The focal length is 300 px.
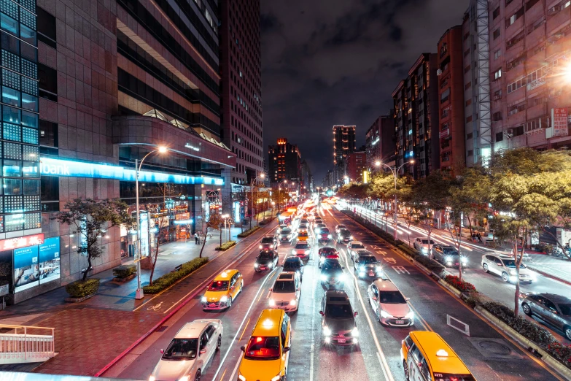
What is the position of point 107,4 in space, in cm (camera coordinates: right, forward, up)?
(-1646, 2756, 1723)

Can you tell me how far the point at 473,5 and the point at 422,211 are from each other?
132ft

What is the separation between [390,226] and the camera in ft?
191

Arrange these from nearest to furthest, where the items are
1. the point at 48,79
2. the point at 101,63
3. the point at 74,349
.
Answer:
the point at 74,349, the point at 48,79, the point at 101,63

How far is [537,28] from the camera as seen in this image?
3509 centimetres

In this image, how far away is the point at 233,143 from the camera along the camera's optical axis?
2719 inches

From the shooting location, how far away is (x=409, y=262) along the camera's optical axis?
28.8 m

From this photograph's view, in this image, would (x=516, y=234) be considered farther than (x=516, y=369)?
Yes

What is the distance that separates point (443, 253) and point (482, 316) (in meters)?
12.4

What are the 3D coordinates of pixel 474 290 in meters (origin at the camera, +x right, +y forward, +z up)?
(12.17, 19.20, -6.41)

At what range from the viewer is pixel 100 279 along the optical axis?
24.3m

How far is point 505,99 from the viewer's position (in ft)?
138

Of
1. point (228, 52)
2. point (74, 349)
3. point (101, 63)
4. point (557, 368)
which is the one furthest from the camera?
point (228, 52)

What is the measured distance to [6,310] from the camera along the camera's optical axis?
60.2 feet

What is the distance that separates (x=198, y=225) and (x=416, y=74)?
66.7 meters

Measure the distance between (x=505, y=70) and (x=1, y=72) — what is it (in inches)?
2132

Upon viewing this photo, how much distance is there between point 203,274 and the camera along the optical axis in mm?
25875

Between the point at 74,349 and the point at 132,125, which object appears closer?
the point at 74,349

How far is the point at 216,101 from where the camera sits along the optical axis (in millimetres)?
56312

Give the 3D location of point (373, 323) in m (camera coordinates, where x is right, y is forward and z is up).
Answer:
(4.67, 15.77, -7.04)

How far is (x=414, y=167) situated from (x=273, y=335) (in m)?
75.9

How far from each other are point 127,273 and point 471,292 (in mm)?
25107
